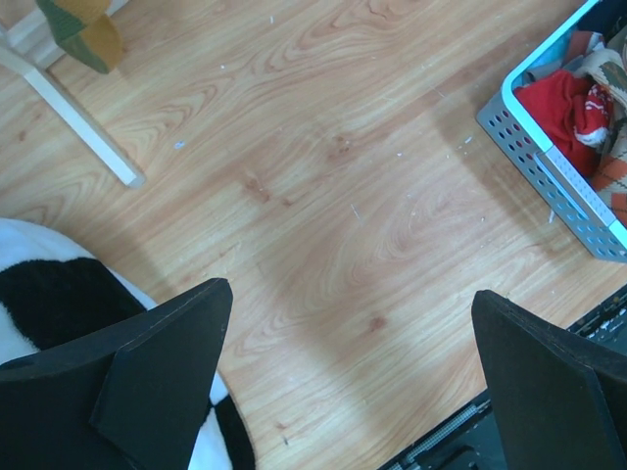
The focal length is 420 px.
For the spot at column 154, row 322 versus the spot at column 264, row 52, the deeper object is the spot at column 264, row 52.
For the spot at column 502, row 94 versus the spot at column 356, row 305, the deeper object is the spot at column 356, row 305.
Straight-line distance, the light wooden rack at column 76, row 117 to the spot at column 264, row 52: 173 mm.
